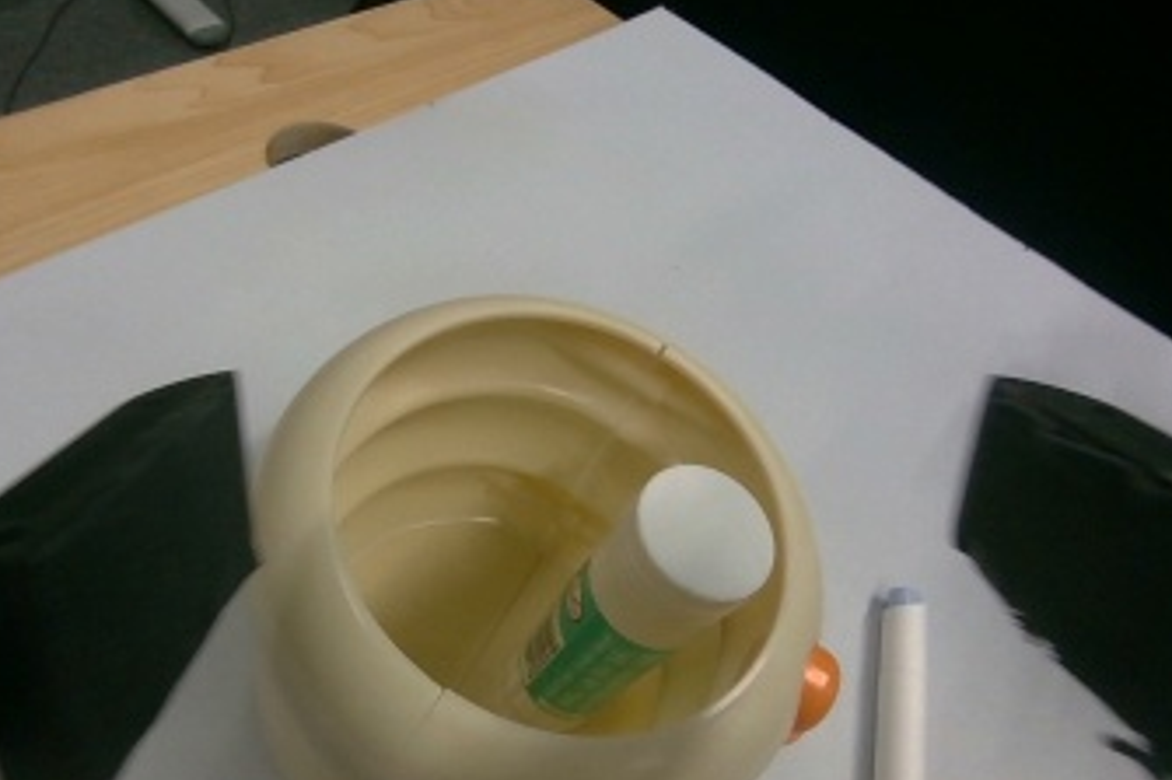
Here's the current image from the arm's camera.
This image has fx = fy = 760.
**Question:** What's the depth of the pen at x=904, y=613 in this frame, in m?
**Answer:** 0.234 meters

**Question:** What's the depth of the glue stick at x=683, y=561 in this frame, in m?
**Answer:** 0.125 meters

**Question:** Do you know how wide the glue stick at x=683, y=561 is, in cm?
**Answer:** 2.2 centimeters

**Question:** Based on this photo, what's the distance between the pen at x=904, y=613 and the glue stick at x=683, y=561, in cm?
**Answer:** 14.9 centimeters

